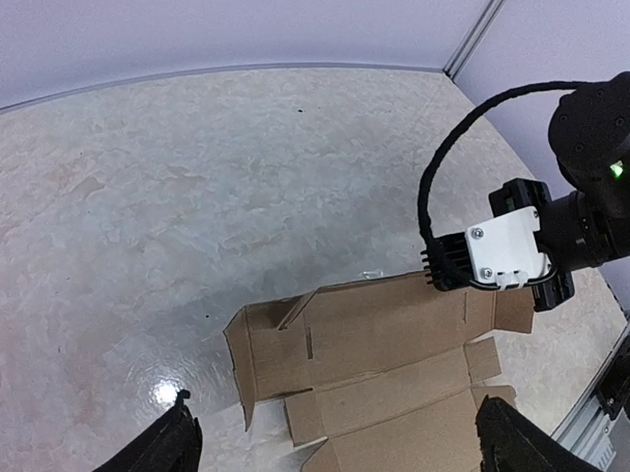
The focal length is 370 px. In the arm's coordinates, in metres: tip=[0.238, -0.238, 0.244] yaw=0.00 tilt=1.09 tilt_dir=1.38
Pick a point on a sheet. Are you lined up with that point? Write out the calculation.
Sheet: at (383, 356)
Where the gripper would land if lowered vertically: (246, 447)
Offset right in the picture ≈ 0.127 m
Offset up in the picture ≈ 0.092 m
Picture right, in the arm's axes = (cos(yaw), sin(yaw)) = (cos(0.00), sin(0.00)) = (1.000, 0.000)
Picture up, in the arm's axes = (-sin(yaw), cos(yaw)) = (0.000, 1.000)
Move = offset right × picture right + offset up × picture up = 0.127 × (1.000, 0.000) + 0.092 × (0.000, 1.000) = (0.127, 0.092) m
New position = tip + move = (0.238, -0.238) + (0.127, 0.092) = (0.365, -0.146) m
Distance to move = √(0.127² + 0.092²) = 0.157 m
Lined up (within 0.02 m)? 0.157 ≥ 0.02, so no
